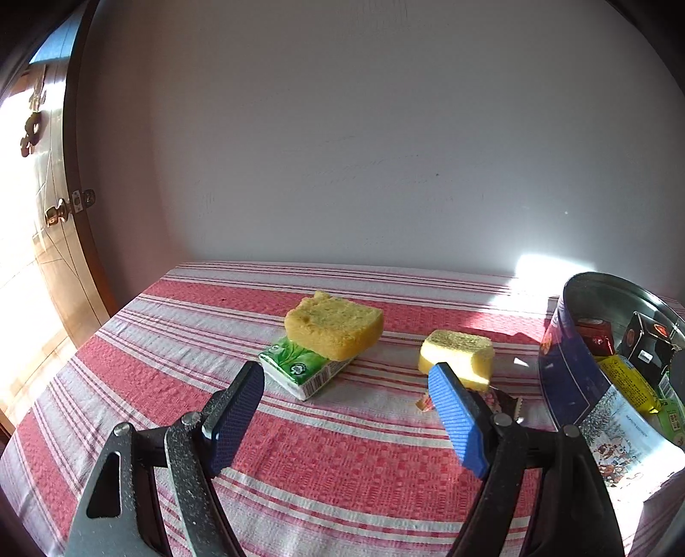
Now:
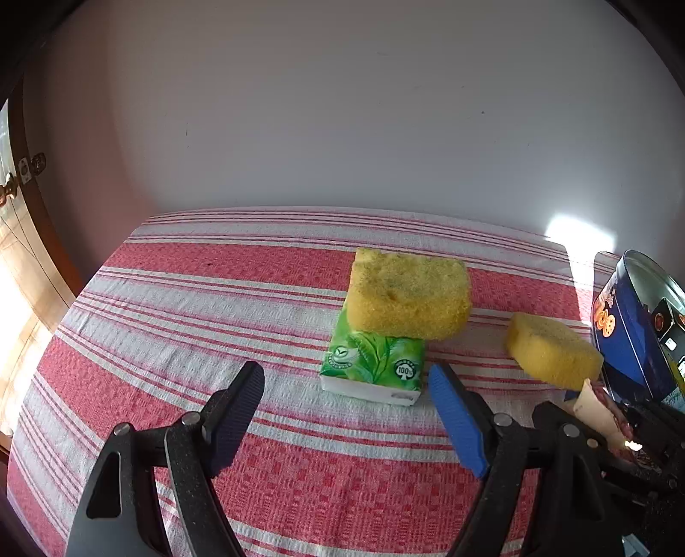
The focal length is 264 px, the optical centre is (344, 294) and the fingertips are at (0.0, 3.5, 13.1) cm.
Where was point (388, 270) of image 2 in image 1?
[320, 306]
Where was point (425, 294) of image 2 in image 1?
[328, 322]
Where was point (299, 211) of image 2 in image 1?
[295, 266]
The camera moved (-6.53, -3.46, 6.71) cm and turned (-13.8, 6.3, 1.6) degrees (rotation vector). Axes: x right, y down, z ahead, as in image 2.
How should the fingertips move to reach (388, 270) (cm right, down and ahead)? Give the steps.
Same point in image 1: (320, 306)
Lens distortion: small
Without the rotation = (320, 306) rotated by (13.8, -6.3, -1.6) degrees = (289, 242)
Shift in x = 289 - 388 = -99 px
Pixels from centre = 289 - 344 = -55 px
Depth = (focal length * move right - pixels from centre * move ahead) / shift = (264 * (-6.53) - (-55) * 6.71) / (-99) = (-1723.92 - (-369.05)) / (-99) = -1354.87 / (-99) = 13.7 cm
Right of the camera = (x - centre x) * depth / focal length = (388 - 344) * 13.7 / 264 = 2.3 cm
Down from the camera = (y - centre y) * depth / focal length = (270 - 294) * 13.7 / 264 = -1.2 cm
Offset = (right, down, depth) - fingertips = (2.3, -1.2, 13.7) - (0.0, 3.5, 13.1) = (2.3, -4.7, 0.6) cm
Between the fingers? no
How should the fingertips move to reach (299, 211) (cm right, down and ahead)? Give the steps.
Same point in image 1: (295, 266)
Lens distortion: small
Without the rotation = (295, 266) rotated by (13.8, -6.3, -1.6) degrees = (259, 199)
Shift in x = 259 - 299 = -40 px
Pixels from centre = 259 - 344 = -85 px
Depth = (focal length * move right - pixels from centre * move ahead) / shift = (264 * (-6.53) - (-85) * 6.71) / (-40) = (-1723.92 - (-570.35)) / (-40) = -1153.57 / (-40) = 28.8 cm
Right of the camera ≈ -5.1 cm
Down from the camera ≈ -9.5 cm
Offset = (right, down, depth) - fingertips = (-5.1, -9.5, 28.8) - (0.0, 3.5, 13.1) = (-5.1, -13.0, 15.7) cm
Between the fingers? no
